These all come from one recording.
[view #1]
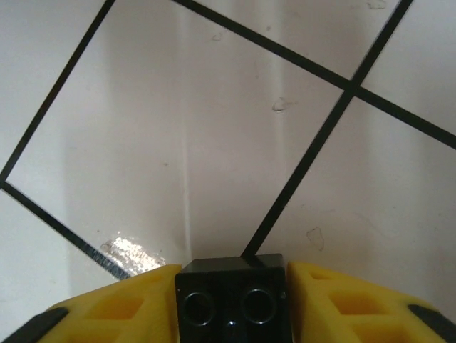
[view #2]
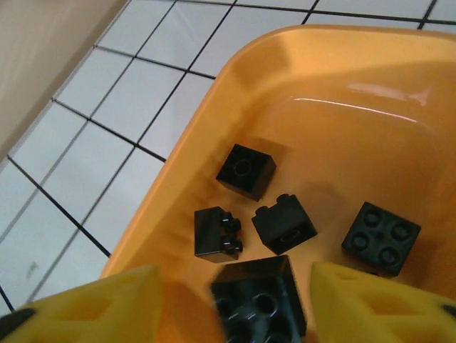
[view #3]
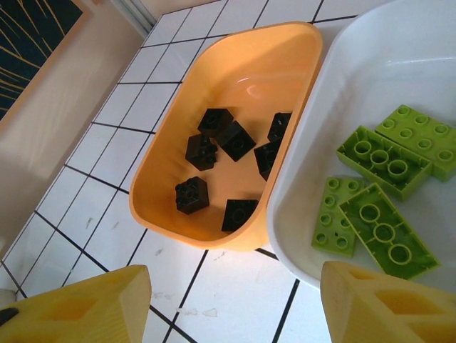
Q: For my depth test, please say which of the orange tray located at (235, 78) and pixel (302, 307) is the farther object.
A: The orange tray located at (235, 78).
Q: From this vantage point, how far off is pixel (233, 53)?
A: About 34.9 cm.
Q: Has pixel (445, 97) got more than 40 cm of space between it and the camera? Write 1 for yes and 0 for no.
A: 0
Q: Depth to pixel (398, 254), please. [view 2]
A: About 15.2 cm.
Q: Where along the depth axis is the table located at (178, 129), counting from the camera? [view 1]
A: About 10.5 cm.
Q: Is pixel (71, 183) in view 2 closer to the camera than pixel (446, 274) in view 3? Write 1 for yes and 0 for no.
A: 0
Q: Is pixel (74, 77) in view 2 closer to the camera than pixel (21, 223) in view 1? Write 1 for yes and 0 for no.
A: 0
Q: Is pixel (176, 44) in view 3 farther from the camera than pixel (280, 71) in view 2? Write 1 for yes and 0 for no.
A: 1
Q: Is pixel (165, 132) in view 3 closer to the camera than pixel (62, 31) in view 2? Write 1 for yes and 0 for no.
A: 1
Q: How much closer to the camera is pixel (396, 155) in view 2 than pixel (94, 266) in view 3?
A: 18.2 cm.
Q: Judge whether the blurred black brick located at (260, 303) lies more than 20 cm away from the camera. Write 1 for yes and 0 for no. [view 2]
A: 0
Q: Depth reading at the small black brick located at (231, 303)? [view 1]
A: About 7.6 cm.
